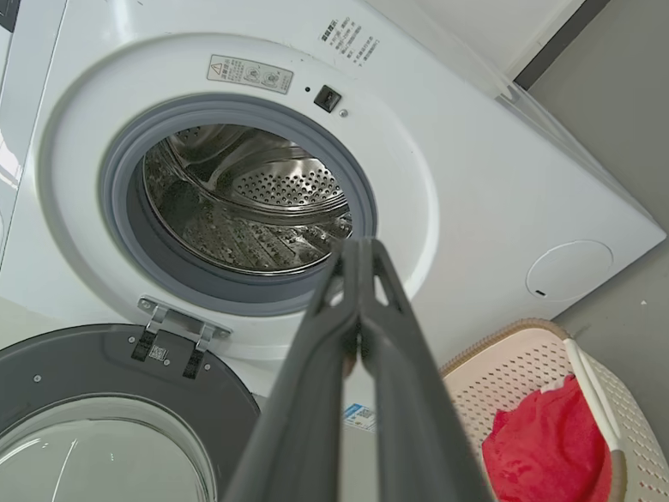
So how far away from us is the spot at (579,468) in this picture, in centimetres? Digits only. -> 46.8
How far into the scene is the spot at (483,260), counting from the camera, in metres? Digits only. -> 0.554
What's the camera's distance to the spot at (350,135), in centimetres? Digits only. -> 46.6
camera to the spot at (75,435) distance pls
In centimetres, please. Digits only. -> 54.3
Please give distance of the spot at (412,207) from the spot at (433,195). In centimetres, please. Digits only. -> 3.7
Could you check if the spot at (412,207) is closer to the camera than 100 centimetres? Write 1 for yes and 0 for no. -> 1
